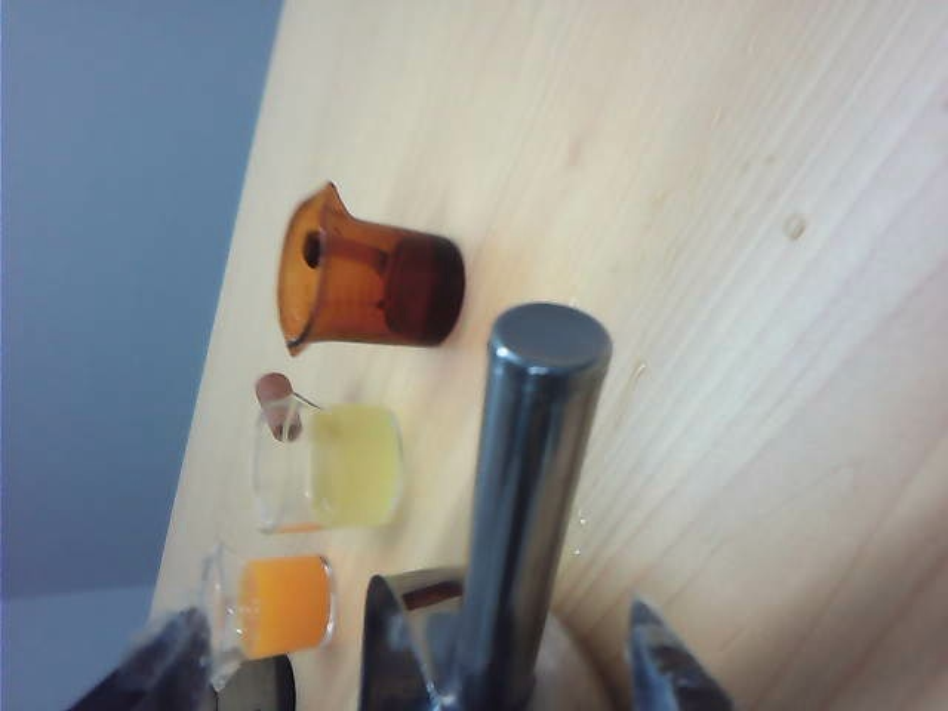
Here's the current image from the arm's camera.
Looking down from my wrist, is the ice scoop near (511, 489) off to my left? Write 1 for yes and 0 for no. 0
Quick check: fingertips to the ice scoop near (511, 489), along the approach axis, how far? 0.018m.
